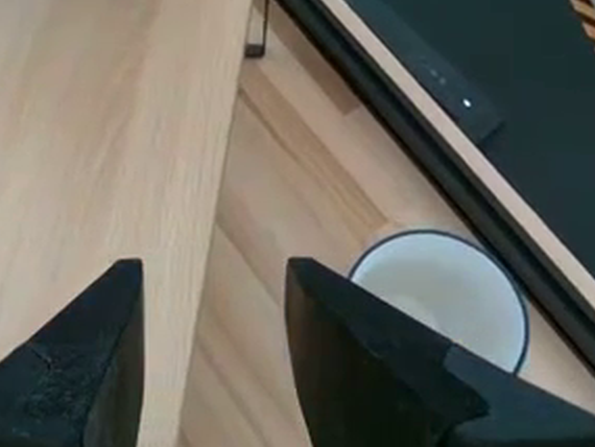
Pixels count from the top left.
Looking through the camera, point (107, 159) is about 0.317 metres away.
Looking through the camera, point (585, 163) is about 1.473 metres away.
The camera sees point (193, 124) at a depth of 0.326 metres.
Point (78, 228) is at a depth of 0.306 metres.
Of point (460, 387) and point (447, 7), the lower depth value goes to point (460, 387).
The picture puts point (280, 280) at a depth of 0.459 metres.
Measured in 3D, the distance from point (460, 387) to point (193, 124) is 0.271 metres.
